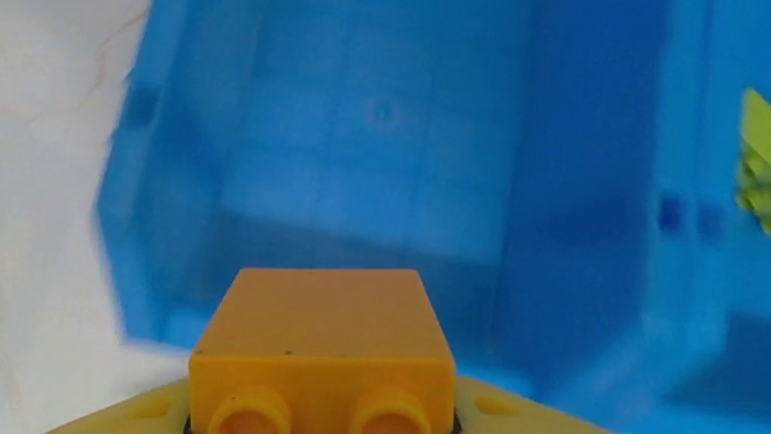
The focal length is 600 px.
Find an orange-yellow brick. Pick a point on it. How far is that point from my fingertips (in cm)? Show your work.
Where the fingertips would meet: at (325, 412), depth ≈ 9.4 cm
Orange-yellow brick: at (322, 369), depth ≈ 6.6 cm
Ahead = object depth - fingertip depth = 6.6 - 9.4 = -2.8 cm
Right of the fingertips ≈ -0.1 cm
Down from the fingertips ≈ -1.5 cm
Total distance = √(ahead² + right² + down²) = √((-2.8)² + (-0.1)² + (-1.5)²) = 3.2 cm
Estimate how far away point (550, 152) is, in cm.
23.2
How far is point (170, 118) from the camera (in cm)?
16.6
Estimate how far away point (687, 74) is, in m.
0.163
